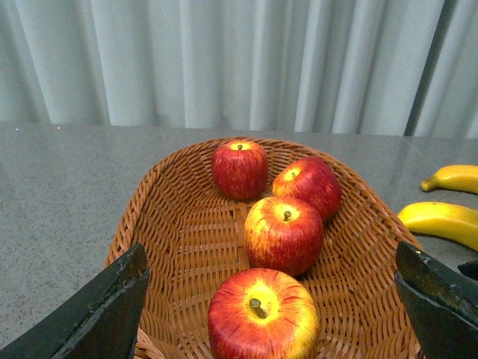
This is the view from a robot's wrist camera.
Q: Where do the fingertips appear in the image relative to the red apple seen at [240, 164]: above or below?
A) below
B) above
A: A
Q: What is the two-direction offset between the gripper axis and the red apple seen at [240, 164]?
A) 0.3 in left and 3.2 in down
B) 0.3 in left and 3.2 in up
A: A
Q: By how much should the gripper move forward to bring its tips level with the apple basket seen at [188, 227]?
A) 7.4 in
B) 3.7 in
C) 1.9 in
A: A
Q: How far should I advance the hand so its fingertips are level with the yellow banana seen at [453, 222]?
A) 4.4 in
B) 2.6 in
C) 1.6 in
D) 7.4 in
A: D
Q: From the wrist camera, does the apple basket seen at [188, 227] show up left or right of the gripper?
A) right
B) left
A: B
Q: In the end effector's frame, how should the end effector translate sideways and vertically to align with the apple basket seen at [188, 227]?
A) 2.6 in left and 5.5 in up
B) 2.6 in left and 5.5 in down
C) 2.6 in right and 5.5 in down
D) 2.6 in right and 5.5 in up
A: B
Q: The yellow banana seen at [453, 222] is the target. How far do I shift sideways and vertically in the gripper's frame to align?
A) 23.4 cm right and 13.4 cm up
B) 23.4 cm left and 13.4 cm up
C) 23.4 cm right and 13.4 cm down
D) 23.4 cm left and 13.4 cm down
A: C
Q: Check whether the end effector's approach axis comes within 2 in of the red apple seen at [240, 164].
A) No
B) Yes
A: A
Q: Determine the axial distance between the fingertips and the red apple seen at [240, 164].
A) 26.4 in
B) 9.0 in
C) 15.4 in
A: B
